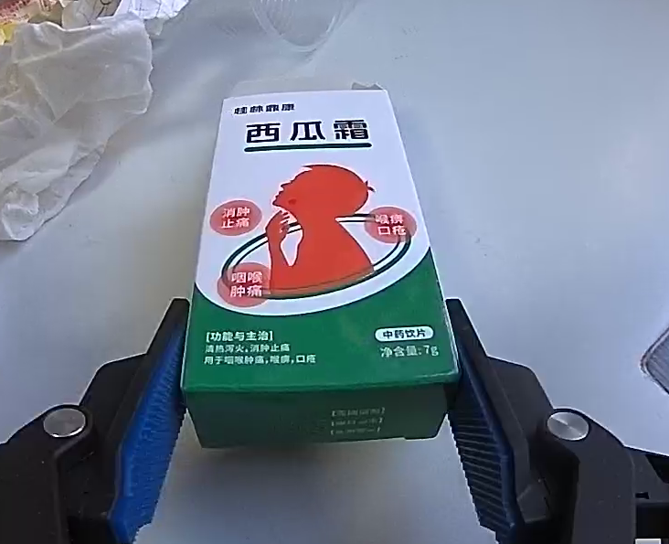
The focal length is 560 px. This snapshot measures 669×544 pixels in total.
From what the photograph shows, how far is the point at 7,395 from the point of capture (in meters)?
0.15

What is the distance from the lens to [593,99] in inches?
7.26

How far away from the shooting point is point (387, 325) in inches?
4.19

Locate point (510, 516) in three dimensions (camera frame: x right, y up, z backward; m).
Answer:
(0.024, -0.034, -0.069)

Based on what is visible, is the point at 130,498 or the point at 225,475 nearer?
the point at 130,498

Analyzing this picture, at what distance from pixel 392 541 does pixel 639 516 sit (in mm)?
62

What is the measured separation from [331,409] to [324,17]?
0.20 metres

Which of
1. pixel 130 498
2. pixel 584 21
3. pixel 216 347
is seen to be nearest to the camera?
pixel 130 498

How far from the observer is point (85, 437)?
0.08 meters

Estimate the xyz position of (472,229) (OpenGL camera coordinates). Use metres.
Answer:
(0.041, 0.012, -0.162)

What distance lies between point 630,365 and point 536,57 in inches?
5.28

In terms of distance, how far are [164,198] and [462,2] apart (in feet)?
0.54

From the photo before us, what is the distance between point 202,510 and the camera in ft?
0.42

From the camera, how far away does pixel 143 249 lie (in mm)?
182

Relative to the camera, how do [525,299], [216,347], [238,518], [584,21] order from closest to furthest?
1. [216,347]
2. [238,518]
3. [525,299]
4. [584,21]

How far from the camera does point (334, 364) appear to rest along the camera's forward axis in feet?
0.33

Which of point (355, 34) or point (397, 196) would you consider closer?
point (397, 196)

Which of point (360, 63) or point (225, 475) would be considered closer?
point (225, 475)

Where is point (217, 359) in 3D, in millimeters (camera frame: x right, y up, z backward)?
(-21, -16, -101)

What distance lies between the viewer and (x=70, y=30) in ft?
0.48

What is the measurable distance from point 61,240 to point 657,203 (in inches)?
8.10

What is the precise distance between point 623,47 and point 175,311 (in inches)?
7.96

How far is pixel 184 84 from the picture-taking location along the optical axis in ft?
0.78
